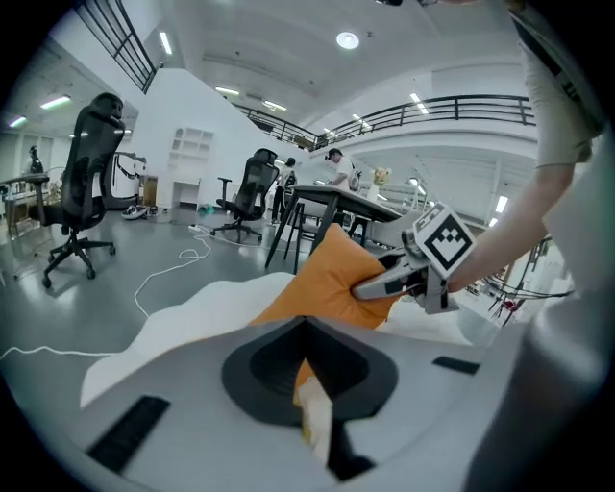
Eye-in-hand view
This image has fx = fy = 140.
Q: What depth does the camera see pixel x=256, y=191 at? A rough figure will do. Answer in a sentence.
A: Seen from the camera, pixel x=256, y=191 lies at a depth of 1.6 metres.
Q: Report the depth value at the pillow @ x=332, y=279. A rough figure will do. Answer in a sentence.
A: The estimated depth of the pillow @ x=332, y=279 from the camera is 0.2 metres.
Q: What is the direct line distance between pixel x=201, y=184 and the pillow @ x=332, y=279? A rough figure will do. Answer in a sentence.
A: The distance of pixel x=201, y=184 from the pillow @ x=332, y=279 is about 3.8 metres.
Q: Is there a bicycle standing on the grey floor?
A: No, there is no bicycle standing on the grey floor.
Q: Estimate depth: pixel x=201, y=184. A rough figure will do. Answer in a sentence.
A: The z-distance from the camera to pixel x=201, y=184 is 2.8 metres.
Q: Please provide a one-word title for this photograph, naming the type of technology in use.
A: Robotics
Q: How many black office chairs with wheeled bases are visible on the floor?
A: There are two black office chairs with wheeled bases.
